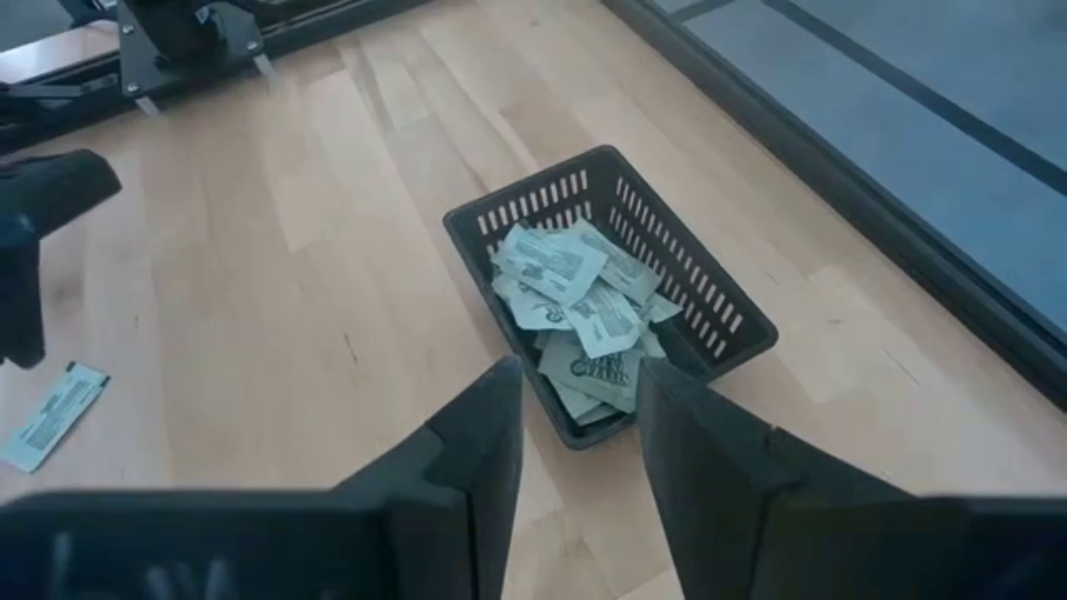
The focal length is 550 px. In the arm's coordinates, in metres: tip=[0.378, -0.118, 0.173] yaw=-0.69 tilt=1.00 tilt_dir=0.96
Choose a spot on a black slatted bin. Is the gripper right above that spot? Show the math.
Black slatted bin: pixel (594, 189)
Where the gripper would land: (600, 565)
Error right in the image: about 0.013 m
Error up in the image: about 0.208 m
Image right, in the arm's axes = (cos(yaw), sin(yaw)) = (cos(-0.69), sin(-0.69)) = (0.771, -0.637)
Image up, in the arm's axes = (-sin(yaw), cos(yaw)) = (0.637, 0.771)
Move = error right * image right + error up * image up = 0.013 * (0.771, -0.637) + 0.208 * (0.637, 0.771) = (0.143, 0.152) m
Target = tip + move = (0.378, -0.118) + (0.143, 0.152) = (0.521, 0.034) m
Distance to move = sqrt(0.143^2 + 0.152^2) = 0.209 m
Lined up (within 0.02 m)? 0.209 >= 0.02, so no
